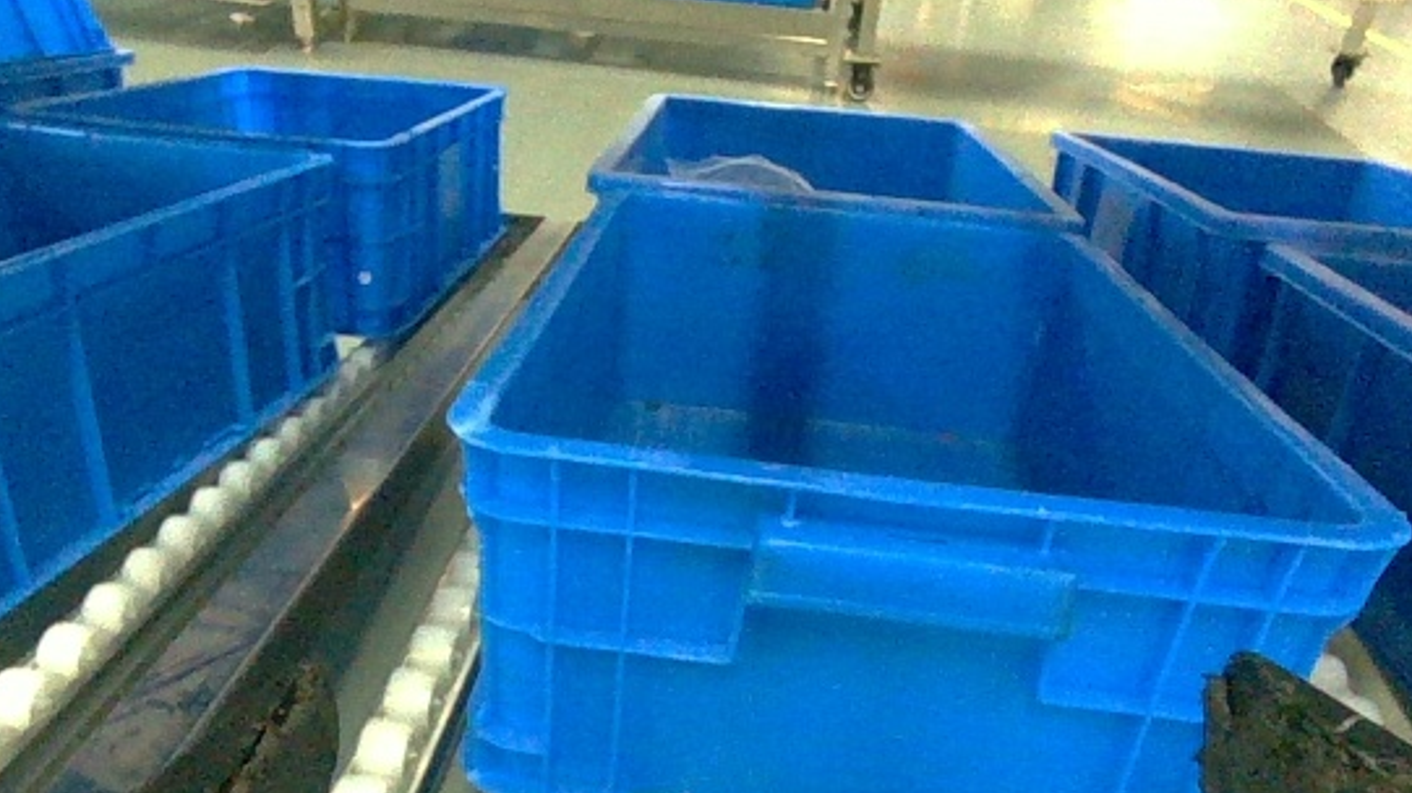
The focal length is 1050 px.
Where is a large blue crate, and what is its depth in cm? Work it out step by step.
Position in the image: (880, 525)
Edges: (466, 475), (1367, 592)
Size in the image = √((1367 − 466)² + (592 − 475)²) = 909 px
Real size ≈ 29.7 cm
Depth = focal length × real size / size in the image = 1050 × 29.7 / 909 = 34.3 cm
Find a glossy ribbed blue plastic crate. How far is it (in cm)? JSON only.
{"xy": [411, 142], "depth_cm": 83.5}
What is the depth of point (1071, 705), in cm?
37.2
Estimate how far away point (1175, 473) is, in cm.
49.6
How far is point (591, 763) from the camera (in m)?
0.41
